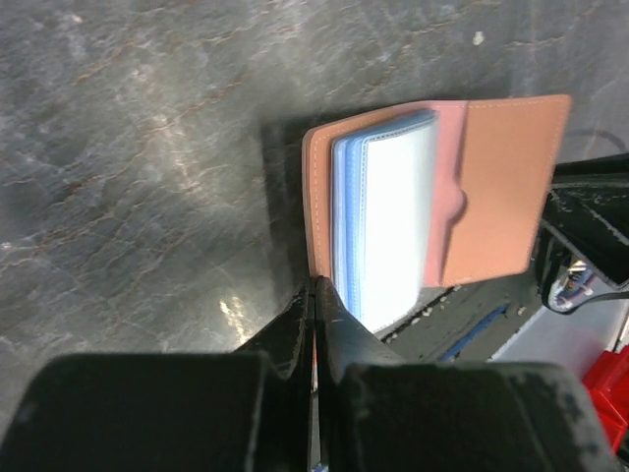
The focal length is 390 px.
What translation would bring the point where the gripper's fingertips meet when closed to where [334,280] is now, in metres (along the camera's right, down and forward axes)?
(0.008, -0.001, 0.017)

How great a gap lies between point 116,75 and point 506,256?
0.21 metres

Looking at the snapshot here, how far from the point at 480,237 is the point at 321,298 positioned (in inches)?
5.08

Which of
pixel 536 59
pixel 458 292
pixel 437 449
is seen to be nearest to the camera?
pixel 437 449

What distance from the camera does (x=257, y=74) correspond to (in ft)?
0.41

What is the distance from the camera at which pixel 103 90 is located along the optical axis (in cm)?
10.2

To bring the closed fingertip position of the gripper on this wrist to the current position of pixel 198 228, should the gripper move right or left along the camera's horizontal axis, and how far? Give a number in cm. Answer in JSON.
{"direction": "left", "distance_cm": 4.0}

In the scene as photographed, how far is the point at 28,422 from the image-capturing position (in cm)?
3.2

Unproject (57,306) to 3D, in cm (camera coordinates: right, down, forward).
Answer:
(-7.9, 2.1, 11.4)

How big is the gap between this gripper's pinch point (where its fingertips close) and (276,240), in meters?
0.03

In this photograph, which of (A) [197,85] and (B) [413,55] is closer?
(A) [197,85]

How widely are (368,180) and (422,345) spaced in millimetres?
159

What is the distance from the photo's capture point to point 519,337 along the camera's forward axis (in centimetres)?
38.2

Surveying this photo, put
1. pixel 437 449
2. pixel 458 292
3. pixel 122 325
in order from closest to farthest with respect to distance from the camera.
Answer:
pixel 437 449 < pixel 122 325 < pixel 458 292

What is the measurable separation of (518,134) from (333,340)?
15.8 centimetres

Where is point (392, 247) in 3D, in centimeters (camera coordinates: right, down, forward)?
(3.2, 0.5, 17.1)

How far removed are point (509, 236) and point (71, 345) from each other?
21.3cm

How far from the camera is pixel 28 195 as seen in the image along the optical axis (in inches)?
3.94

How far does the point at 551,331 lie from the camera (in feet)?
1.48

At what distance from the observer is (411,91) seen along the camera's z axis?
0.17m

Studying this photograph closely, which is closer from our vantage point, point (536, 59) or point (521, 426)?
point (521, 426)

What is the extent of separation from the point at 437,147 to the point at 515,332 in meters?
0.27

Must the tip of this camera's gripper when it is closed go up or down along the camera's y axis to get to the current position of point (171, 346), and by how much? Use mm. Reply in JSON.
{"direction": "down", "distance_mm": 21}

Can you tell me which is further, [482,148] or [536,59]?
[536,59]

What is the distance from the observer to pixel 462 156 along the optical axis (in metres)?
0.19

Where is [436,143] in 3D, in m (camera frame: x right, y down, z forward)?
(0.052, -0.042, 0.173)

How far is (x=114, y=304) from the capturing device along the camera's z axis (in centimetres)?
12.4
